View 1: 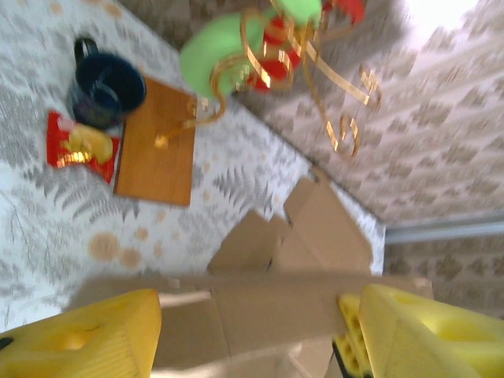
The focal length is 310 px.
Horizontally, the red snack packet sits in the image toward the left.
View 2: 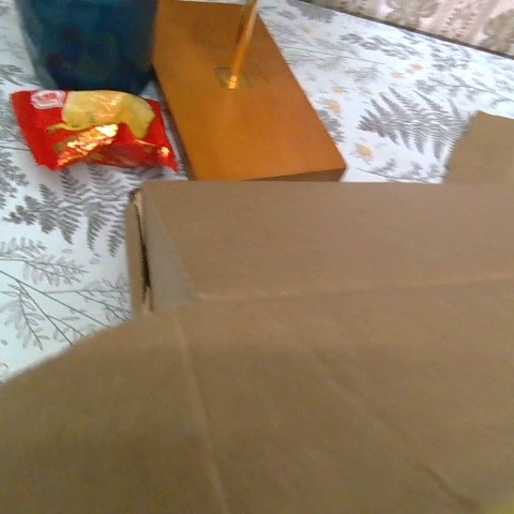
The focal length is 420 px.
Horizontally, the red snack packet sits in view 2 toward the left.
